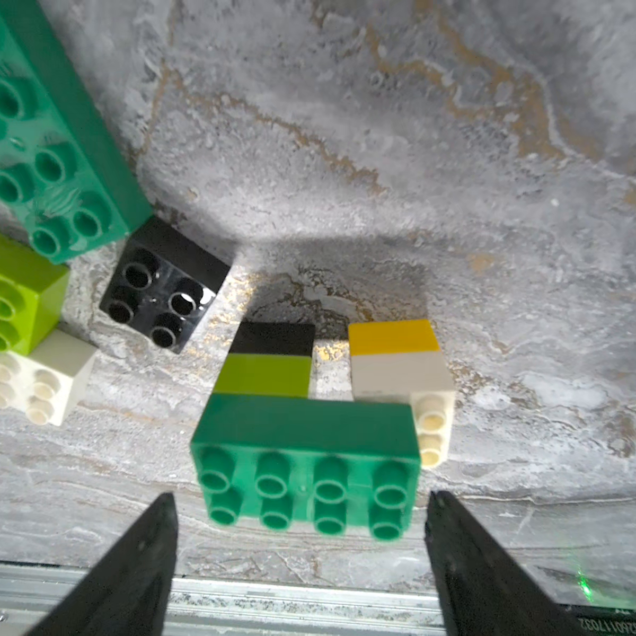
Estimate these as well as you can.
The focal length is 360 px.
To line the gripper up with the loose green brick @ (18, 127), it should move 8.1 cm to the left and 8.6 cm up.
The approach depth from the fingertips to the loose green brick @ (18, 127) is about 4.6 cm.
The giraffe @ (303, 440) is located 1.8 cm from the end effector's fingertips.
